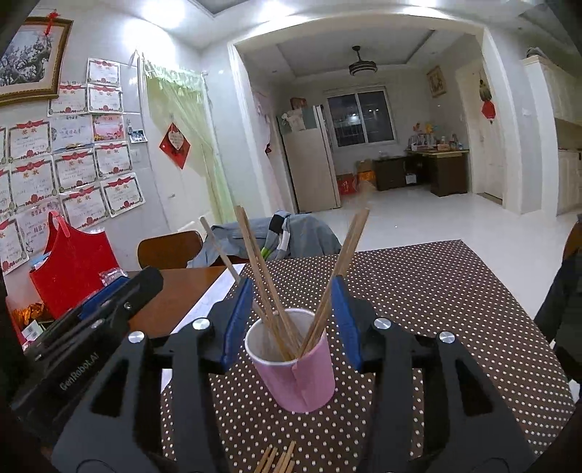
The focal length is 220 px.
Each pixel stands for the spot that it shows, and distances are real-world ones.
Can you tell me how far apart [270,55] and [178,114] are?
6.282ft

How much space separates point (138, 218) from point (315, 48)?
330.8 cm

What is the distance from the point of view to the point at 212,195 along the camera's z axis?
2.150 m

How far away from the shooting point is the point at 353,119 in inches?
162.88

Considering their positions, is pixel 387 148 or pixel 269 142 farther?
pixel 387 148

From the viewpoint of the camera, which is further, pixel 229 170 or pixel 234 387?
pixel 229 170

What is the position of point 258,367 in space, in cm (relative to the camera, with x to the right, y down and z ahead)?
(-3.0, 13.3, 18.1)

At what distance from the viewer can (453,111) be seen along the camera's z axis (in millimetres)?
2677

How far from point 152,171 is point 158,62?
965 millimetres

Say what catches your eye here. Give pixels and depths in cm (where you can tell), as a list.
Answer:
- pink paper cup (295, 364): 16.8 cm
- red bag (76, 269)

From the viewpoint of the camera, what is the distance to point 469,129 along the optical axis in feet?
7.845

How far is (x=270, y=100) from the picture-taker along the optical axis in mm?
3193

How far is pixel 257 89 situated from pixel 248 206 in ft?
5.612

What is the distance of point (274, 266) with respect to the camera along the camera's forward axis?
0.586 metres

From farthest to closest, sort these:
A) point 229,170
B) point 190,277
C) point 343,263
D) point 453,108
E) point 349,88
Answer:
1. point 349,88
2. point 453,108
3. point 229,170
4. point 190,277
5. point 343,263

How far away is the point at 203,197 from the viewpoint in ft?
6.580

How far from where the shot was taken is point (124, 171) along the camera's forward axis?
1.022 m

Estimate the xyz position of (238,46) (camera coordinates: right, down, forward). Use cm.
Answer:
(-55.8, -195.8, 183.7)
